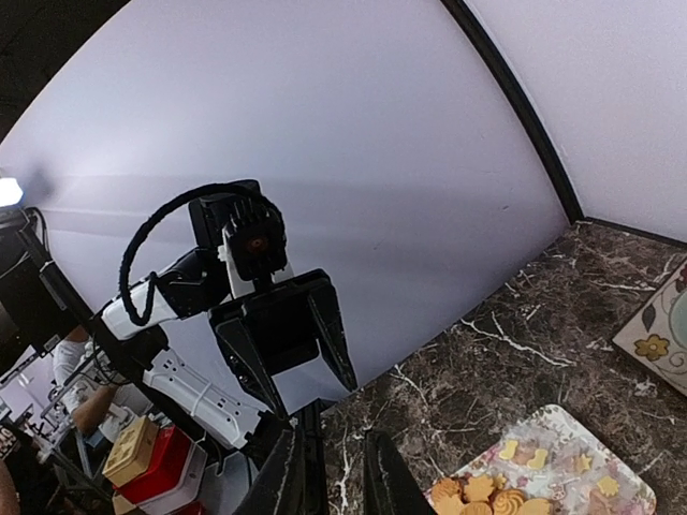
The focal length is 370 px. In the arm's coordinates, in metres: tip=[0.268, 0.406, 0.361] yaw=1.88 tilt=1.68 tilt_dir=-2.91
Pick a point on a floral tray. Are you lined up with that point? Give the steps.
Floral tray: pixel (581, 476)
Spot straight below the gripper: below the image
Gap right in the image ≈ 0.086 m
Gap up in the image ≈ 0.128 m
Image right, in the arm's axes = (cos(yaw), sin(yaw)) = (cos(1.88), sin(1.88)) = (-0.304, 0.953)
Image up, in the arm's axes = (-sin(yaw), cos(yaw)) = (-0.953, -0.304)
Move = gap right × image right + gap up × image up = 0.086 × (-0.304, 0.953) + 0.128 × (-0.953, -0.304) = (-0.148, 0.043) m
Target = tip + move = (0.268, 0.406) + (-0.148, 0.043) = (0.120, 0.449) m
Length of the move = √((-0.148)² + 0.043²) = 0.154 m
Lined up (within 0.02 m)? 0.154 ≥ 0.02, so no
